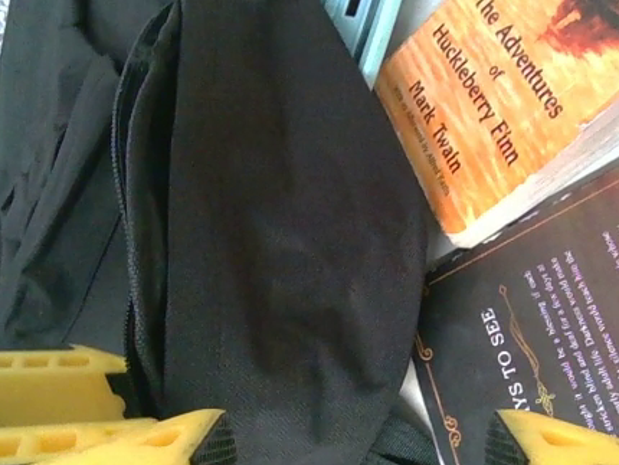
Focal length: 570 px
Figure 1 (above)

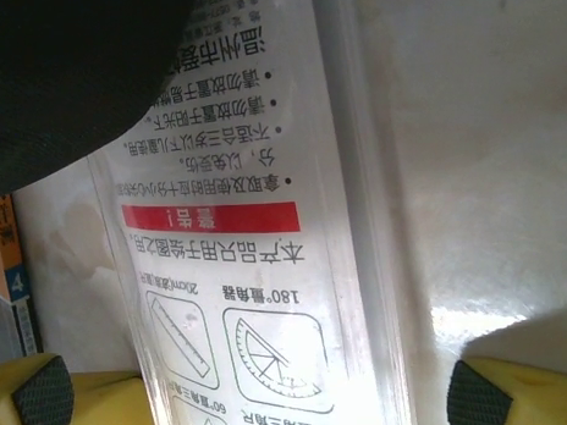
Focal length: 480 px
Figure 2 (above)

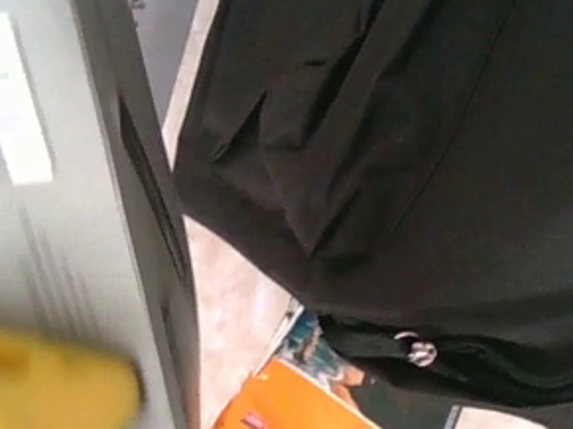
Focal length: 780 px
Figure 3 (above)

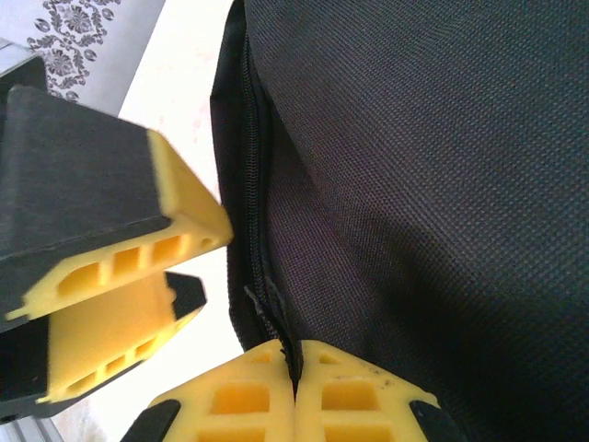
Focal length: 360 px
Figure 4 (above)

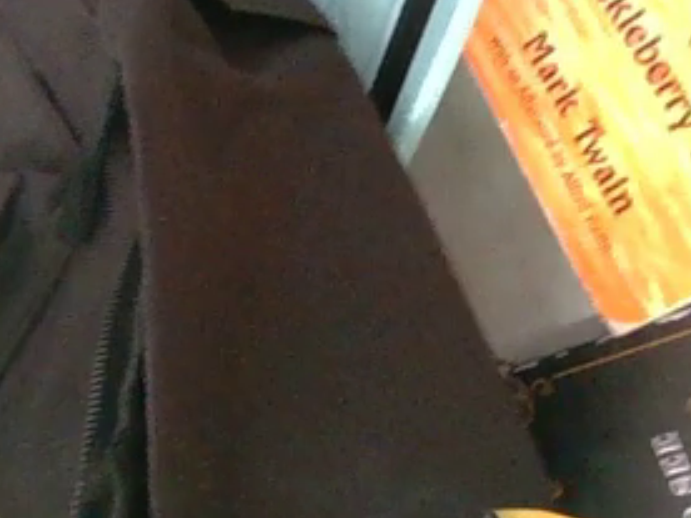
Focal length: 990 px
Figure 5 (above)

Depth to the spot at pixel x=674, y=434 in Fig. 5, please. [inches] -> 10.8 inches
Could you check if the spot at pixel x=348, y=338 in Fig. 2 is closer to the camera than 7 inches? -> yes
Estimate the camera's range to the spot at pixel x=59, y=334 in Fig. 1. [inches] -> 13.2 inches
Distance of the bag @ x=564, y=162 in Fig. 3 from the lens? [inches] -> 10.2 inches
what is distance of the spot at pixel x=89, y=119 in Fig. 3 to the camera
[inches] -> 6.0 inches
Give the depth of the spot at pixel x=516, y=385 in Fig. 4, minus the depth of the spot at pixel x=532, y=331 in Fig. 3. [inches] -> -6.7 inches
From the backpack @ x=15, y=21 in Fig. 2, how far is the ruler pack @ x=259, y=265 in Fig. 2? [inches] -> 2.5 inches
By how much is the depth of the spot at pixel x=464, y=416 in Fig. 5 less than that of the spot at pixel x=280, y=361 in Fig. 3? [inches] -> 11.7 inches
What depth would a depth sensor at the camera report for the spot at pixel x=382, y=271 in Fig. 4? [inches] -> 4.1 inches
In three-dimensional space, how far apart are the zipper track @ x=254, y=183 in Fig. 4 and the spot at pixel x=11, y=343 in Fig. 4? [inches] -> 3.8 inches
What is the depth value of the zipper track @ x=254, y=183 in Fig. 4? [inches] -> 5.5 inches
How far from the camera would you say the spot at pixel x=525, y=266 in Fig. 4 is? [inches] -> 3.0 inches
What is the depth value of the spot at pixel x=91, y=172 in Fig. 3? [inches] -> 6.2 inches
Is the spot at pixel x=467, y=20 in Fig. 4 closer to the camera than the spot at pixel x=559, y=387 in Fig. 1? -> yes
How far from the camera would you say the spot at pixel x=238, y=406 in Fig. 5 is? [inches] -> 7.4 inches
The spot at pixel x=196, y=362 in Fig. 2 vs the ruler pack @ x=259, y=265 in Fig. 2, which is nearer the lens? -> the ruler pack @ x=259, y=265 in Fig. 2
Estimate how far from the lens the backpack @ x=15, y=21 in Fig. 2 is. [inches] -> 2.7 inches
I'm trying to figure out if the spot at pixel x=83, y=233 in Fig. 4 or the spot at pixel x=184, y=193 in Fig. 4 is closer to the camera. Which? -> the spot at pixel x=83, y=233 in Fig. 4
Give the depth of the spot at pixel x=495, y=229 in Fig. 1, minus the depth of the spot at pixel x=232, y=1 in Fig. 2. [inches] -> 6.3 inches
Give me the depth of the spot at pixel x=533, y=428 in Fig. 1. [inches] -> 3.1 inches
